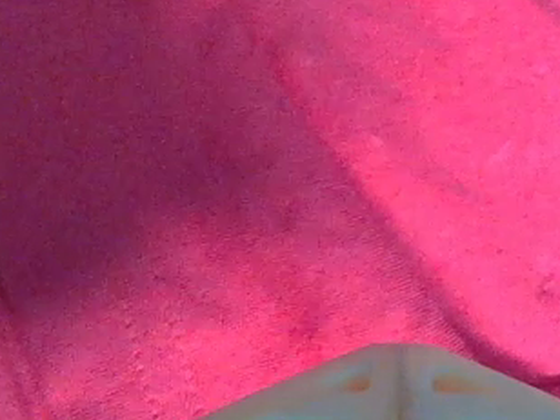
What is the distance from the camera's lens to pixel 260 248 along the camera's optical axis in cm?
13.8

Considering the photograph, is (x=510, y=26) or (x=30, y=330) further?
(x=510, y=26)

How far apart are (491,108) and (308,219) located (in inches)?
2.00

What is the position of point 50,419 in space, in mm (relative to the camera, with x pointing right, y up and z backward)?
(-37, -34, -127)

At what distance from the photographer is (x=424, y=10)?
0.146m

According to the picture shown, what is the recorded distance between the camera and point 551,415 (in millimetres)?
71

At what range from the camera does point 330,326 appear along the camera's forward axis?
14.5cm

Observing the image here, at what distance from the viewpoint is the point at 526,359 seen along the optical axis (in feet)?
0.544

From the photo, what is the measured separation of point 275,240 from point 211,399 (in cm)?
3.1

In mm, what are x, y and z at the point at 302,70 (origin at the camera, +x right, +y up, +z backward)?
(4, 27, -137)

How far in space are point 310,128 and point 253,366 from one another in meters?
0.046

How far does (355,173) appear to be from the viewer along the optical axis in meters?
0.144

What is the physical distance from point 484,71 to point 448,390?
0.094 meters

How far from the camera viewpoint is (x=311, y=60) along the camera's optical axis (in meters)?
0.137

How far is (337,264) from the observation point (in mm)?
144

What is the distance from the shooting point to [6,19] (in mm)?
117

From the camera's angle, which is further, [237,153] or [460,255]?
[460,255]

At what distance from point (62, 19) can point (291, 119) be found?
4.4cm

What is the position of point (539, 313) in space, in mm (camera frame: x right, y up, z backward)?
(62, -25, -166)

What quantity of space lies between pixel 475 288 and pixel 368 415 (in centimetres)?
9.1

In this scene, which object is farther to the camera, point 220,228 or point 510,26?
point 510,26
